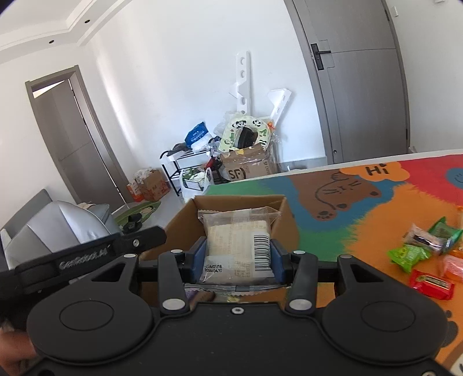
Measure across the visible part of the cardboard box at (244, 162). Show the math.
Actual size ≈ 42.6 cm
Edge pixels: (223, 167), (273, 157)
Size in pixels = sqrt((273 - 223)^2 + (167 - 157)^2) = 51 px
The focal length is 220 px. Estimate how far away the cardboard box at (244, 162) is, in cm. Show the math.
Distance from the camera = focal length * actual size / size in pixels = 220 * 42.6 / 51 = 183.8 cm
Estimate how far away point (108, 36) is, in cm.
165.3
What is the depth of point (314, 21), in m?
1.233
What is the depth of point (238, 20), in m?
1.385
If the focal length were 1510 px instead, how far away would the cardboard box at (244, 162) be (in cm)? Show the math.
Distance from the camera = focal length * actual size / size in pixels = 1510 * 42.6 / 51 = 1261.3 cm
